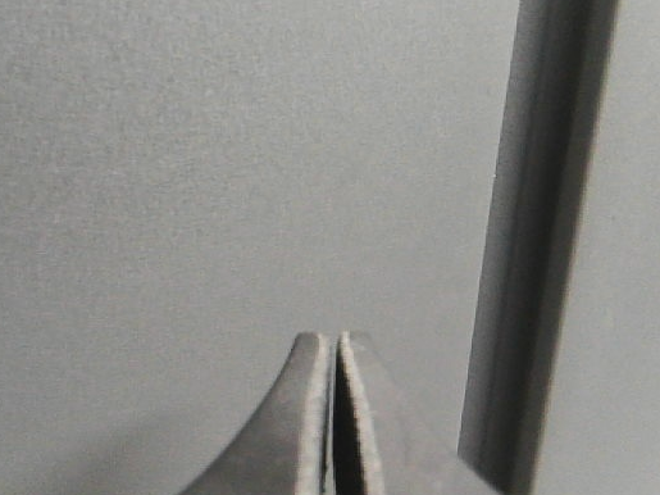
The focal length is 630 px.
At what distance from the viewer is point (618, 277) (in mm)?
280

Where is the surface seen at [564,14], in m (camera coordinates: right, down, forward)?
(0.090, -0.089, 0.236)

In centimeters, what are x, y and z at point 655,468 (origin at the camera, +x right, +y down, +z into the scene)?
(17.0, 11.5, 34.1)

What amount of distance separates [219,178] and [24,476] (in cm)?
9.0

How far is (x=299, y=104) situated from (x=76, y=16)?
63 mm

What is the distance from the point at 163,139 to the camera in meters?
0.16

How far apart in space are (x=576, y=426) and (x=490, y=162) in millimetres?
146

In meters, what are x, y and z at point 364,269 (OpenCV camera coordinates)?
(0.012, 0.007, 0.213)

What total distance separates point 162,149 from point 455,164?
108 millimetres

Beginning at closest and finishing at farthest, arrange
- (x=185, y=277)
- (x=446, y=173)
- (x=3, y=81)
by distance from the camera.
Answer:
(x=3, y=81) → (x=185, y=277) → (x=446, y=173)

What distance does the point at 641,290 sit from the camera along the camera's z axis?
0.29 metres

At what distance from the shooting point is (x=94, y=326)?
0.538 feet

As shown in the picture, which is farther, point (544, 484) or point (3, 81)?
point (544, 484)

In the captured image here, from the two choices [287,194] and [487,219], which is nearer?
[287,194]

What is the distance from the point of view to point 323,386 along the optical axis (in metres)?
0.09

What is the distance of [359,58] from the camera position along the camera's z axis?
0.603 ft

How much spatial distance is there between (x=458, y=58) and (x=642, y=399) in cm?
20.7

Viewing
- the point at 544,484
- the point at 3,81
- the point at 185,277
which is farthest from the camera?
the point at 544,484

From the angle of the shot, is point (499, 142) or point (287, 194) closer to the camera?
point (287, 194)

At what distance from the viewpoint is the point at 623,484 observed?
33.7 centimetres

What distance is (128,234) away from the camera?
0.528 ft

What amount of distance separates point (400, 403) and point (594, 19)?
0.656ft

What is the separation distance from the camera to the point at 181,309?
17.7cm
